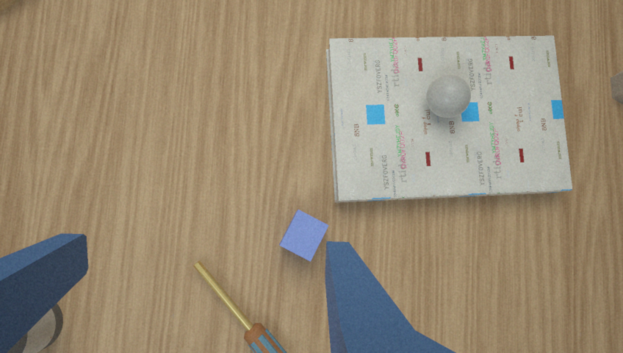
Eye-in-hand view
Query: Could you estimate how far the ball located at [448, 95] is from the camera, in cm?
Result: 41
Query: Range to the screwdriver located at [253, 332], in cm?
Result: 41
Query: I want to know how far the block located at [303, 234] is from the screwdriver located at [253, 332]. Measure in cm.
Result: 10
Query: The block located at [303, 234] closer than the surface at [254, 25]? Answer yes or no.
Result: yes
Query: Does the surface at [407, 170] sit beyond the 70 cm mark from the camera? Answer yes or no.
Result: no
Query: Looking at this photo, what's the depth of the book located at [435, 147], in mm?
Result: 440
